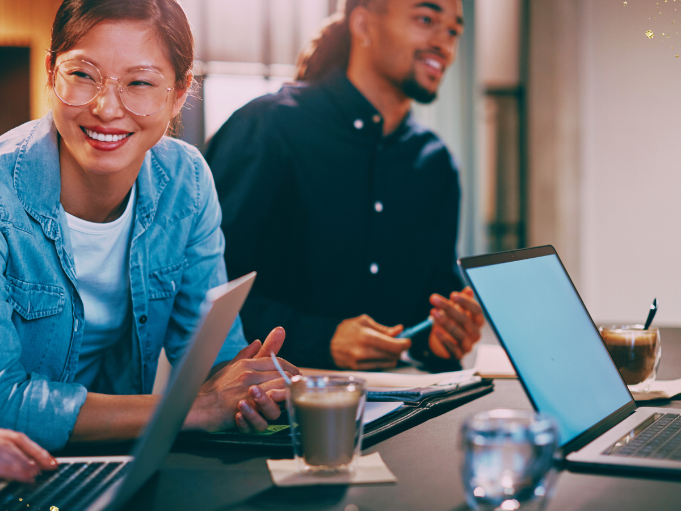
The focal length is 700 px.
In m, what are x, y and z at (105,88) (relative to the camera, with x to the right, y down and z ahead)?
(-0.37, -0.26, 1.09)

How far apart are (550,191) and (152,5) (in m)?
4.06

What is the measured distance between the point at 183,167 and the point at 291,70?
9.13 feet

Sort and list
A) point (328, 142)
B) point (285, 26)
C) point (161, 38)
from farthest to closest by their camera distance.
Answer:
point (285, 26) → point (328, 142) → point (161, 38)

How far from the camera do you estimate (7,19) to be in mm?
3654

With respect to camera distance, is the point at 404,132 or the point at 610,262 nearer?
the point at 404,132

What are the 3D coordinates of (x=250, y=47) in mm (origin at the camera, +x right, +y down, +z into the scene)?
(-504, -1160, 3924)

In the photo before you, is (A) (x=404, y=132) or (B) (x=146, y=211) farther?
(A) (x=404, y=132)

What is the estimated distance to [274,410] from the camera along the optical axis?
0.87 metres

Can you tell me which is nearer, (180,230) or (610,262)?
(180,230)

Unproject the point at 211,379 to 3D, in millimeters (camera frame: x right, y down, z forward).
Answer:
(-177, 170, 960)

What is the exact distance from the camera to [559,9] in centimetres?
469

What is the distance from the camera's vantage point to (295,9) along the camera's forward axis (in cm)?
407

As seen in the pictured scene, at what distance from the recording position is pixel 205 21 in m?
3.80

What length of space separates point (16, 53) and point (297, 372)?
3440mm

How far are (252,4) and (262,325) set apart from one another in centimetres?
285

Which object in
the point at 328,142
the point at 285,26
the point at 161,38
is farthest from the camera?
the point at 285,26

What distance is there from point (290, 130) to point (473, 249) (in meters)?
2.83

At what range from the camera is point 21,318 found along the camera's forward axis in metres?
1.04

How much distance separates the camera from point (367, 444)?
820 millimetres

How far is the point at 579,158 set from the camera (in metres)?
4.73

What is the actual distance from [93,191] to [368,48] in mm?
1243

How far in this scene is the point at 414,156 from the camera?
7.13ft
